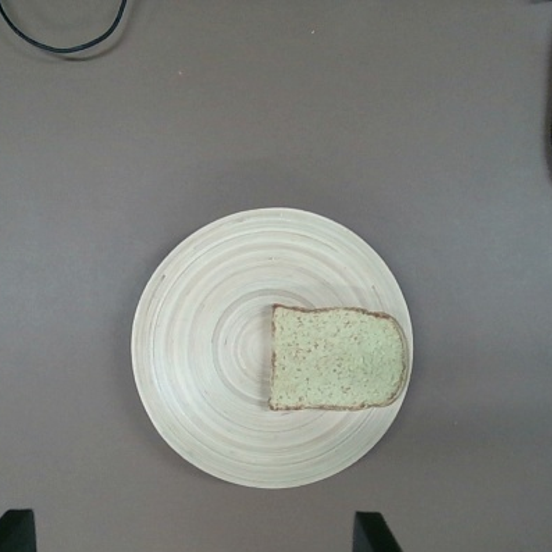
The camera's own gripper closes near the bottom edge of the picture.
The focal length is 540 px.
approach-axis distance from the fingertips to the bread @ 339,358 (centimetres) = 42
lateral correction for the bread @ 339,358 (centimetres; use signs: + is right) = +13
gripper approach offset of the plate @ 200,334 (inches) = 17
